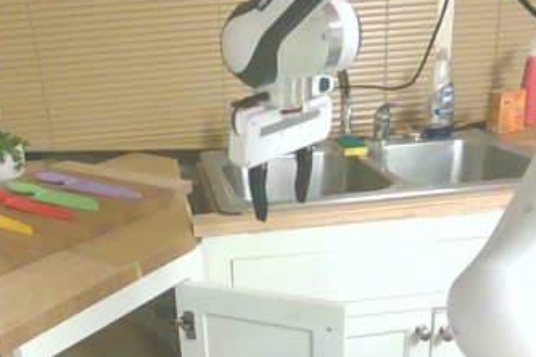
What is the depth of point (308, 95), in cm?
90.5
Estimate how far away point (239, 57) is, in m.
0.759
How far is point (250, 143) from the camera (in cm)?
88.9
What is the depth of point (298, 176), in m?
1.013
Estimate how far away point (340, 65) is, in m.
0.805
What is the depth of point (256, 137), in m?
0.895
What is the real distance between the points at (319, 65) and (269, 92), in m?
0.115
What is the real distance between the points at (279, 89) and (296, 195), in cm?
20.5
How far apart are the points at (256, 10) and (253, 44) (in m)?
0.037
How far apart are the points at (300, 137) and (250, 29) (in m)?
0.257
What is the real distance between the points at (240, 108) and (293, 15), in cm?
21.5
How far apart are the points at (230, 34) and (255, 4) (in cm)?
5.2
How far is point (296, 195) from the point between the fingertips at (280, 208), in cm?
4.1
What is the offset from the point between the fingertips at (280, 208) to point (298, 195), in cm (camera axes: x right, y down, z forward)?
3.1, -2.2, 1.8
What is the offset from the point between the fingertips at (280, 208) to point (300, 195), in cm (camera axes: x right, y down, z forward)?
3.3, -2.1, 1.6
